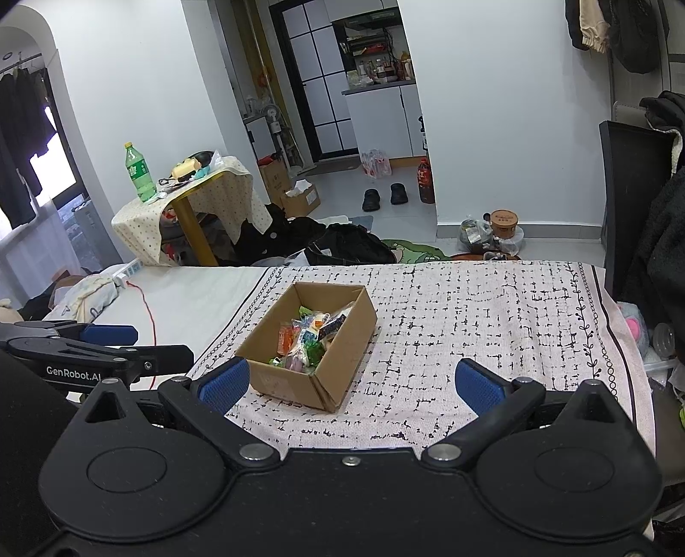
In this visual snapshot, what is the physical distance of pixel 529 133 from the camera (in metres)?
1.144

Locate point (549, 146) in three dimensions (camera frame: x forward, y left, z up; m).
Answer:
(1.137, -0.932, 0.605)

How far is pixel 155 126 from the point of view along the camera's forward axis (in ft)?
4.940

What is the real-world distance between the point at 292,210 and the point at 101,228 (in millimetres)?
1460

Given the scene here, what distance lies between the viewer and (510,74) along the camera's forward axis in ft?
3.320

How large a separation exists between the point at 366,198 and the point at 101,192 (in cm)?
169.6

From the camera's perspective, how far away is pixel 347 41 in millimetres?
2448

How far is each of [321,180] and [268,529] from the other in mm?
3001

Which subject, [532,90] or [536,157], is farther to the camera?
[536,157]

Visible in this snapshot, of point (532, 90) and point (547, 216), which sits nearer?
point (532, 90)

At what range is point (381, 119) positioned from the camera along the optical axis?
8.092ft

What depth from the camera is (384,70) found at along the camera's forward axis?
2.254m

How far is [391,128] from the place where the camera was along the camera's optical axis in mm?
2492

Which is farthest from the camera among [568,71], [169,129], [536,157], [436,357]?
[169,129]

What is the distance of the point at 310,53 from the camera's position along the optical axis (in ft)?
8.785

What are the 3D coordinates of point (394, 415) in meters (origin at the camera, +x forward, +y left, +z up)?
(0.424, -0.074, -0.195)

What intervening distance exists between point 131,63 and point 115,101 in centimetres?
24.0

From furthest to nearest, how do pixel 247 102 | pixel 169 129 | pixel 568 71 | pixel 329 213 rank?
pixel 247 102 → pixel 329 213 → pixel 169 129 → pixel 568 71

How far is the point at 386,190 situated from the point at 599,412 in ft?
7.705

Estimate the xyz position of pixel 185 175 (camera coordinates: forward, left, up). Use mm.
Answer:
(1052, 586, 385)

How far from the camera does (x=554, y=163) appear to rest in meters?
1.175
